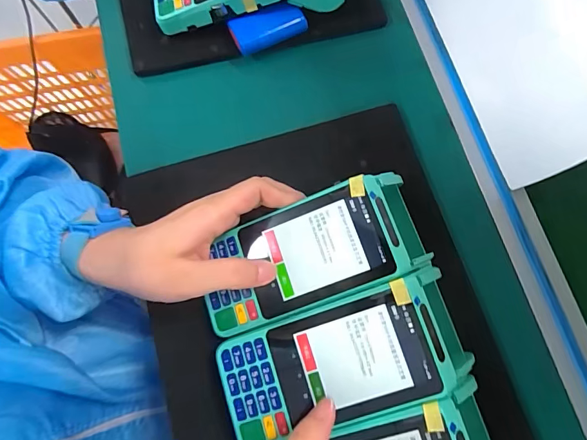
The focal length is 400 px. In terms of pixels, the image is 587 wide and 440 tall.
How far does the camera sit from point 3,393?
271 millimetres

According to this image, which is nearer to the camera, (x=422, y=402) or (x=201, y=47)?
(x=422, y=402)

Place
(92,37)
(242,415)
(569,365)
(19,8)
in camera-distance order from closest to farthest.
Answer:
(242,415) → (569,365) → (92,37) → (19,8)

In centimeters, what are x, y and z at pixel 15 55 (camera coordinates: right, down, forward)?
(-51.2, -30.6, 74.7)

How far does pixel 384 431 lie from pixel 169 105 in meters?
0.314

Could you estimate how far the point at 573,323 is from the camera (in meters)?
0.338

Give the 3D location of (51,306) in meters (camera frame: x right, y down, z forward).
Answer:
(-0.170, 0.059, 0.302)

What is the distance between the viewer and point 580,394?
31.9 centimetres

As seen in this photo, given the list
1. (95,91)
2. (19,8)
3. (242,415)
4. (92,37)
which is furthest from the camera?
(19,8)

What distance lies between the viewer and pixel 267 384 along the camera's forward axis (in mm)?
282

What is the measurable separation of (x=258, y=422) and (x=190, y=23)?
1.065ft

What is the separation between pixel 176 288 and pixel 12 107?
90.4 centimetres

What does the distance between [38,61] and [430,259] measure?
2.756ft

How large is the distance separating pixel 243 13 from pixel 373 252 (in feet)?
0.795

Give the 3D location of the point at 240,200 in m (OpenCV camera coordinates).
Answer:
(-0.035, -0.015, 0.272)

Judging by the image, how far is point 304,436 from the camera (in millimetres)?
245

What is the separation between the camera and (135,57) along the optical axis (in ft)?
1.200

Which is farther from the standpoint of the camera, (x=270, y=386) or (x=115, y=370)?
(x=115, y=370)

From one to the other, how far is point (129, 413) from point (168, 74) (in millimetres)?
330

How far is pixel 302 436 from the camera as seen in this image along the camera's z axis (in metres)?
0.245

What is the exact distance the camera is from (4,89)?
84.9 centimetres

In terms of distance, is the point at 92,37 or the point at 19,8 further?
the point at 19,8

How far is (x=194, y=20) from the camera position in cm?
34.7
